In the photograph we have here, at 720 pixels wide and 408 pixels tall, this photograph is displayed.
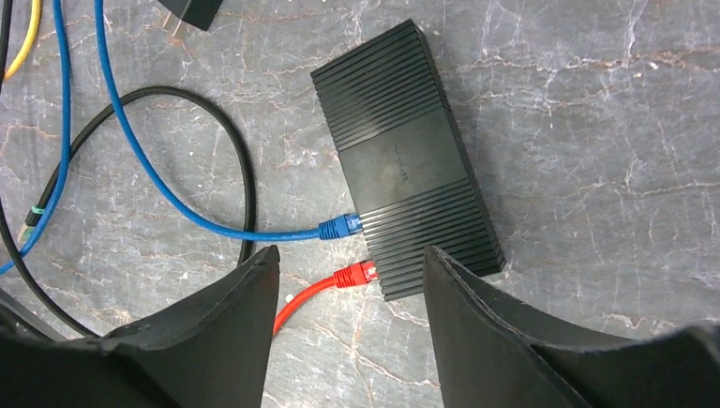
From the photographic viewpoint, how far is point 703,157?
0.189m

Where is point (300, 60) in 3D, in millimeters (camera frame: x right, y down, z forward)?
(-40, -96, 270)

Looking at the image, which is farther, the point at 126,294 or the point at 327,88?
the point at 126,294

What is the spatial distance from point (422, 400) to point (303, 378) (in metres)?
0.085

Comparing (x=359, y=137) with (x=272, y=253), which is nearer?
(x=272, y=253)

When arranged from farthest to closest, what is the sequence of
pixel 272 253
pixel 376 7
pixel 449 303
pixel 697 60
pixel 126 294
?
pixel 126 294, pixel 376 7, pixel 697 60, pixel 272 253, pixel 449 303

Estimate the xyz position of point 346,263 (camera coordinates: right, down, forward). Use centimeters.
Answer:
(-0.9, 3.9, 26.4)

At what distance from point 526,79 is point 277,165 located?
6.46 inches

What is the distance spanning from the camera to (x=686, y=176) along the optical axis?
0.192m

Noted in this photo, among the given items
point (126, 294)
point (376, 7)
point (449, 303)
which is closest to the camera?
point (449, 303)

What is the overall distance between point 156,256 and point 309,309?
14.8 cm

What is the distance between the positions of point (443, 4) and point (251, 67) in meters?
0.137

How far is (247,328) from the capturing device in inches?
4.07

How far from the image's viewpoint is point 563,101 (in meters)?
0.211

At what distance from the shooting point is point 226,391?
8.7 cm

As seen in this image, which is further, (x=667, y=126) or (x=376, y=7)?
(x=376, y=7)

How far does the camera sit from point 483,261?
0.204m

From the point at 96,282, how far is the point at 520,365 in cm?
40.4

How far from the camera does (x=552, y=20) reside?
0.211 m

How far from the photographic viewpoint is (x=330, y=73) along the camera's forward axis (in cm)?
23.0

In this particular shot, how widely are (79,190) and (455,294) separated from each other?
389mm

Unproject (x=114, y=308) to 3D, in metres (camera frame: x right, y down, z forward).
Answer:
(-0.219, 0.093, 0.354)

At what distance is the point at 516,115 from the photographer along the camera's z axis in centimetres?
22.0
